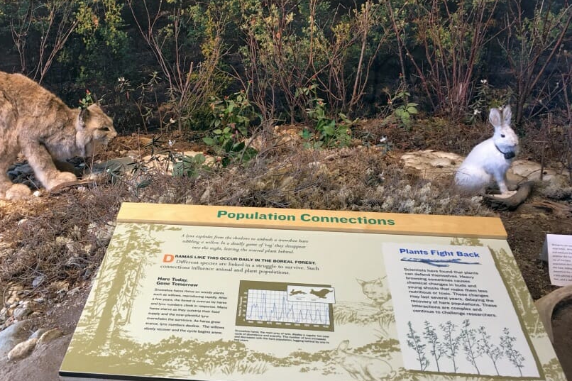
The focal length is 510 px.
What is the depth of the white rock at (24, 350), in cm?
271.1
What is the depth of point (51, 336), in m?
2.81
